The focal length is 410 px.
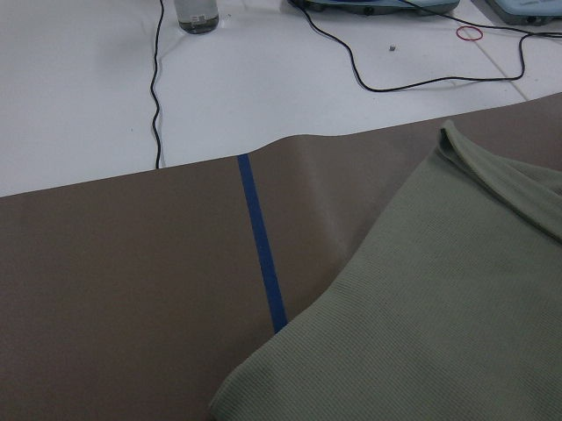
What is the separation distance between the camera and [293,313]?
0.285 metres

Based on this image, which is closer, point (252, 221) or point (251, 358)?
point (251, 358)

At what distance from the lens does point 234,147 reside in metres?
0.528

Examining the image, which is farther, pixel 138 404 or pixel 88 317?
pixel 88 317

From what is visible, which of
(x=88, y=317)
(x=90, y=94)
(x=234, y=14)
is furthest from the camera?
(x=234, y=14)

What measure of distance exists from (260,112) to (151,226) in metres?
0.289

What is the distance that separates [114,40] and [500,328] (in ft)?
2.291

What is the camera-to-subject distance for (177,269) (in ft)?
1.011

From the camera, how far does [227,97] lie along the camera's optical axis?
588mm

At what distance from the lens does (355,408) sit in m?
0.248

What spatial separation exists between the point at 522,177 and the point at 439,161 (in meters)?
0.069

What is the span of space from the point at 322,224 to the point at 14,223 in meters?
0.255

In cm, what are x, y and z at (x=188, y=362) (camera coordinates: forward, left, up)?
(26.8, 6.1, -9.9)

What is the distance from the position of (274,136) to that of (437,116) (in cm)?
22.3

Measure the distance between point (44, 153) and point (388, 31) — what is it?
0.555 metres

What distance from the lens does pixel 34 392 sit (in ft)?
0.852

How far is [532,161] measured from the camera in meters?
0.359

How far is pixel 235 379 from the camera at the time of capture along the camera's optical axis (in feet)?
0.835

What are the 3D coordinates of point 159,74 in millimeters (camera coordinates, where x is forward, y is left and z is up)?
(626, 187, 212)

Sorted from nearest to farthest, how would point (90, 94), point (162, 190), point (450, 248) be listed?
point (450, 248)
point (162, 190)
point (90, 94)

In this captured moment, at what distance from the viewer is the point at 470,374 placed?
0.844 ft

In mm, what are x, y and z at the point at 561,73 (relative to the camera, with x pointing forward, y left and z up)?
(596, -411, 205)

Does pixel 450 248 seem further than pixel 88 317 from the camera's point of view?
Yes
